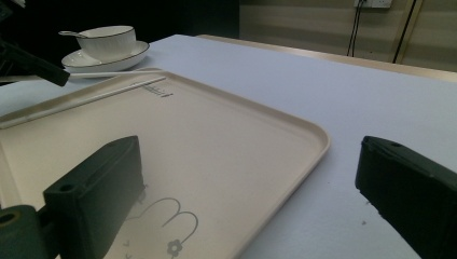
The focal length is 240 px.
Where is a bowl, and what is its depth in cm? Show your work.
Location: (108, 43)
Opposite edges: (81, 47), (134, 41)
Size in pixels = √((134 - 81)² + (47 - 41)²) = 53 px
Physical size ≈ 10.0 cm
Depth = focal length × physical size / size in pixels = 240 × 10.0 / 53 = 45.3 cm
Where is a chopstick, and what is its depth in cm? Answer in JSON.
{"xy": [77, 76], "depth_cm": 43.3}
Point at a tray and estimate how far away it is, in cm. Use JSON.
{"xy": [231, 152], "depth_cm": 24.8}
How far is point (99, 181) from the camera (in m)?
0.061
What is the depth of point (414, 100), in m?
0.311
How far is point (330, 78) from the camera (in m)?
0.386
